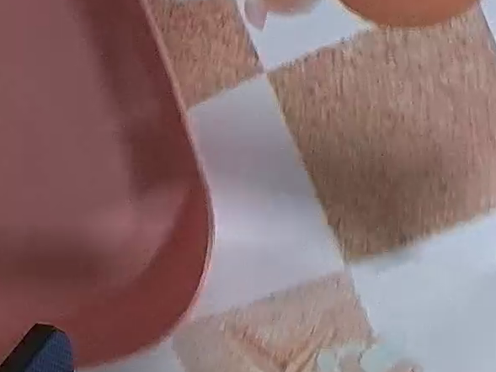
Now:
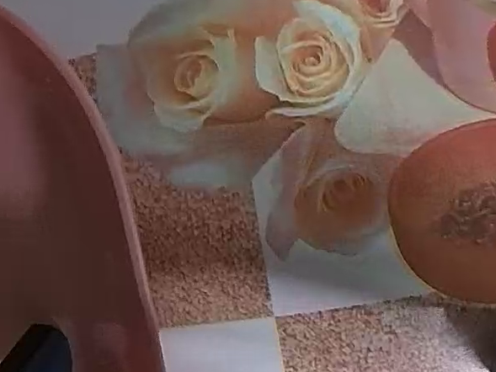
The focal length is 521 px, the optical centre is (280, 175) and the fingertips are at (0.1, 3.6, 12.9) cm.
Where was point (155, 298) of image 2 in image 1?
[180, 85]
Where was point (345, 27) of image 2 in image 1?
out of view
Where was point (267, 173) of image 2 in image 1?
out of view
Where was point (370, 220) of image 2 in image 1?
out of view
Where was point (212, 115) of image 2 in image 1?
out of view
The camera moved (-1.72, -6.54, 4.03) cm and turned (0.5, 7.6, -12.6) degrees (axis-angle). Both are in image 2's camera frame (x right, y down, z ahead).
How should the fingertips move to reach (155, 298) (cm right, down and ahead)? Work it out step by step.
Match in image 1: (180, 85)
Lens distortion: small
Corrected for the turn = (180, 85) rotated by (-0.5, -7.6, 12.6) degrees = (129, 59)
Disparity in y = 59 - 298 = -239 px
Pixels from centre = 59 - 175 = -116 px
Depth = (focal length × move down - pixels from centre × move ahead) / disparity = (521 × (-6.54) - (-116) × 4.03) / (-239) = (-3407.34 - (-467.48)) / (-239) = -2939.86 / (-239) = 12.3 cm
Right of the camera ≈ -3.1 cm
Down from the camera ≈ 3.0 cm
Offset = (right, down, depth) - fingertips = (-3.1, 3.0, 12.3) - (0.1, 3.6, 12.9) = (-3.2, -0.6, -0.6) cm
Would the fingertips close on that exact spot? maybe
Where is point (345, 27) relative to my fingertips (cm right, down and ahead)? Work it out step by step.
Match in image 1: out of view, so can't triangulate
Depth ≈ 11.0 cm
Right of the camera ≈ 1.4 cm
Down from the camera ≈ -3.3 cm
Offset = (right, down, depth) - fingertips = (1.4, -3.3, 11.0) - (0.1, 3.6, 12.9) = (1.3, -6.9, -1.9) cm
Would the fingertips close on that exact spot? no
